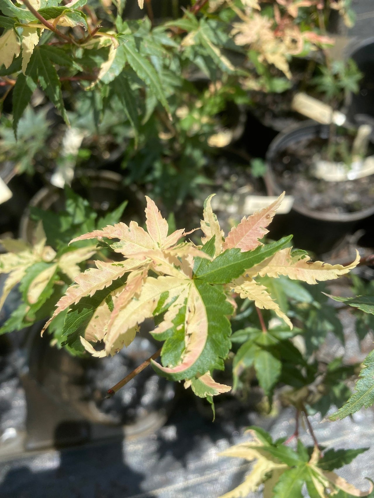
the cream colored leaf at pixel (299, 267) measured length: 4.8 cm
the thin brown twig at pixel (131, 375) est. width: 0.2 cm
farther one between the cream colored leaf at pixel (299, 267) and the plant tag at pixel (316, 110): The plant tag
